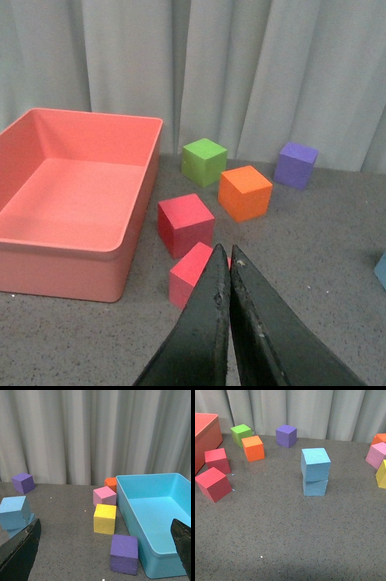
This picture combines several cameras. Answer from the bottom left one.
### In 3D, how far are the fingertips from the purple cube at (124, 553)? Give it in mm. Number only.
273

